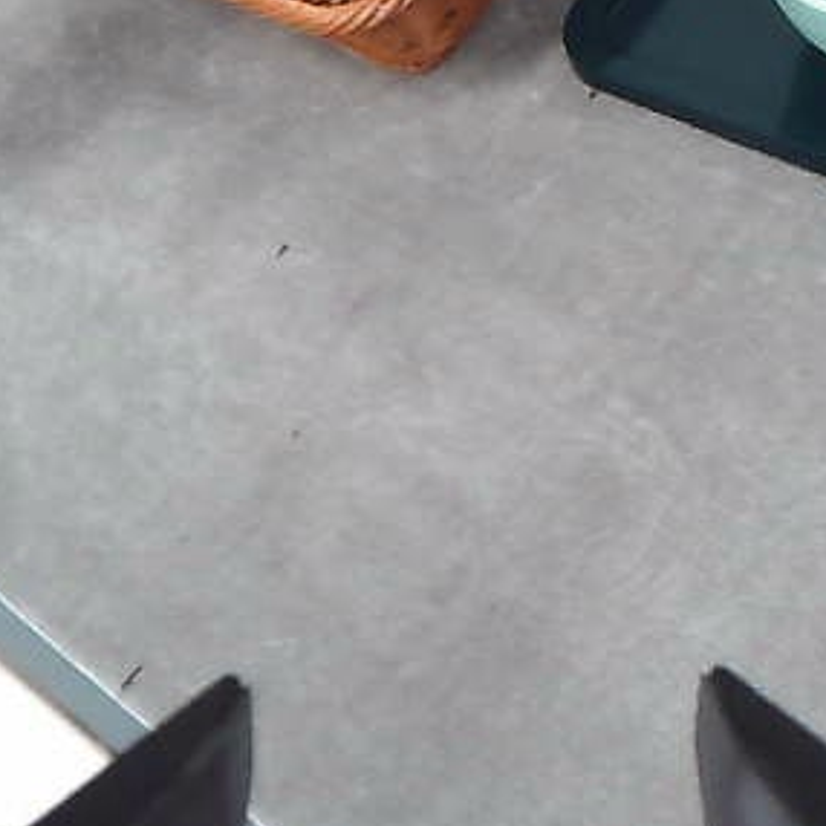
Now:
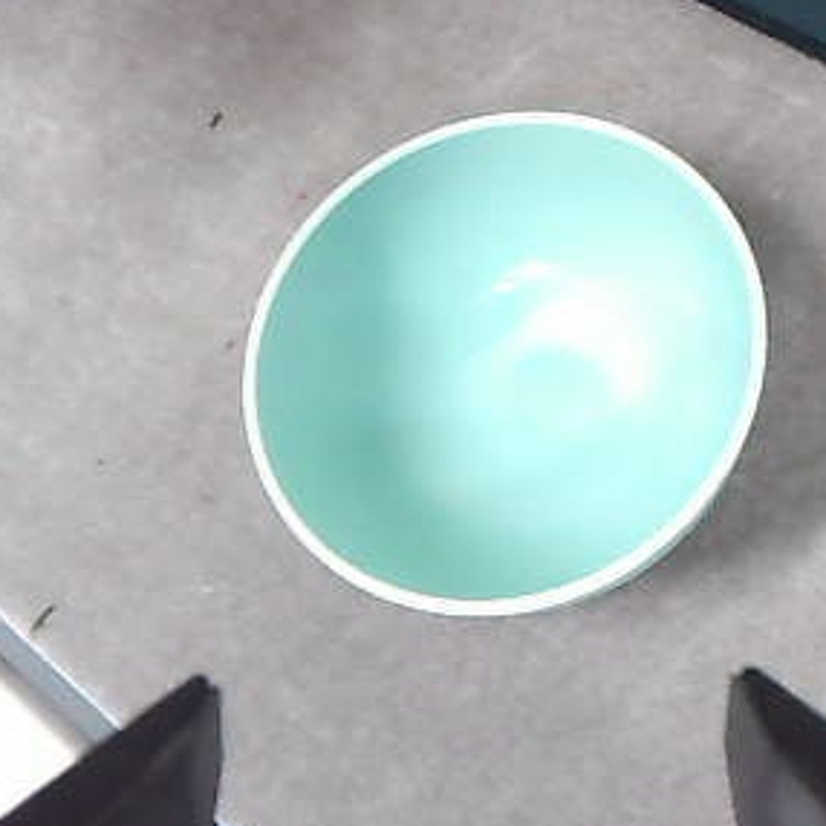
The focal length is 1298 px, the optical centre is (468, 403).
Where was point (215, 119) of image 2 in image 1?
[282, 249]
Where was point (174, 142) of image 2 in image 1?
[247, 270]
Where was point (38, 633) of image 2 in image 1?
[127, 691]
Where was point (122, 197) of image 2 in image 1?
[203, 318]
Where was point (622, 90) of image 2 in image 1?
[631, 202]
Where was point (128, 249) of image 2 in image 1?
[207, 360]
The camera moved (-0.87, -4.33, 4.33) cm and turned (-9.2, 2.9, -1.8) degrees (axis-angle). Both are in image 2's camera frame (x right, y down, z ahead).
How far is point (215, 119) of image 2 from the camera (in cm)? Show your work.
In image 1: (282, 249)
Lens distortion: small
Corrected for the turn = (282, 249) rotated by (9.2, -2.9, 1.8) degrees = (215, 22)
Disparity in y = 22 - 119 = -97 px
Pixels from centre = 22 - 403 = -381 px
Depth = (focal length * move down - pixels from centre * move ahead) / disparity = (1298 * (-4.33) - (-381) * 4.33) / (-97) = (-5620.34 - (-1649.73)) / (-97) = -3970.61 / (-97) = 40.9 cm
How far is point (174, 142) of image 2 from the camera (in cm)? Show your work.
In image 1: (247, 270)
Lens distortion: small
Corrected for the turn = (247, 270) rotated by (9.2, -2.9, 1.8) degrees = (179, 43)
Disparity in y = 43 - 142 = -99 px
Pixels from centre = 43 - 403 = -360 px
Depth = (focal length * move down - pixels from centre * move ahead) / disparity = (1298 * (-4.33) - (-360) * 4.33) / (-99) = (-5620.34 - (-1558.8)) / (-99) = -4061.54 / (-99) = 41.0 cm
